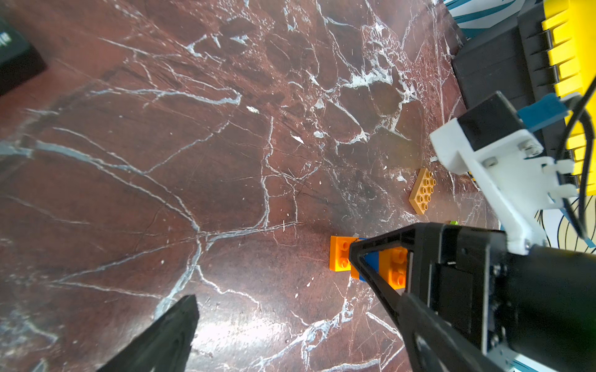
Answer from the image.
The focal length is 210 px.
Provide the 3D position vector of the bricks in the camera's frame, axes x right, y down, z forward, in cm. [4.4, 6.8, 20.9]
